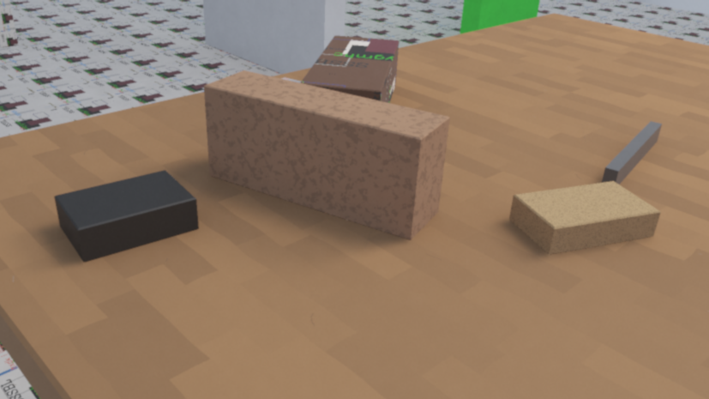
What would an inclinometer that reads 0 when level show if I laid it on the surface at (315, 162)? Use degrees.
~90°
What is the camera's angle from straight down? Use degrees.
~62°
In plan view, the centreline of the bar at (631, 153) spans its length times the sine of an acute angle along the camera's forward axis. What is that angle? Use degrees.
~54°
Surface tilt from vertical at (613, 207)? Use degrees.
~90°
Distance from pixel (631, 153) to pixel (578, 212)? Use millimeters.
~116 mm
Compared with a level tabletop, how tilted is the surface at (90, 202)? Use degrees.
~0°
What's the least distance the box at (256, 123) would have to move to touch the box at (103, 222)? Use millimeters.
~38 mm
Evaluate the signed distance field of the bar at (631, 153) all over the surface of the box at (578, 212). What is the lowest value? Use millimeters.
~23 mm
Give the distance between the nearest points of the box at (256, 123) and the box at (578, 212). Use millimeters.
~42 mm
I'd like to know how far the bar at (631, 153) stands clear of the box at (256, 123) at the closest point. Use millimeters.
~122 mm
